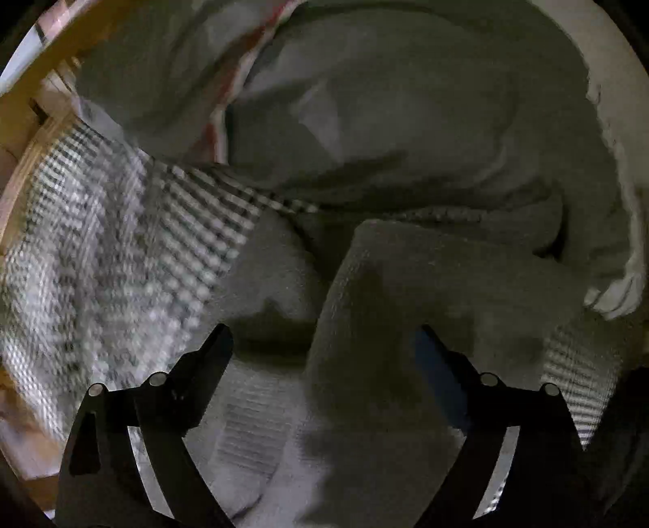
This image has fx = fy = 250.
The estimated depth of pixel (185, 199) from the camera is 0.219 metres.
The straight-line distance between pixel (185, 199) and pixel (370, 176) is 0.178 metres.
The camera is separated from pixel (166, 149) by 0.196 metres.
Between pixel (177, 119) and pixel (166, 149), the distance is 0.033 metres.
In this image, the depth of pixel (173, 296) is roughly 0.199 metres.
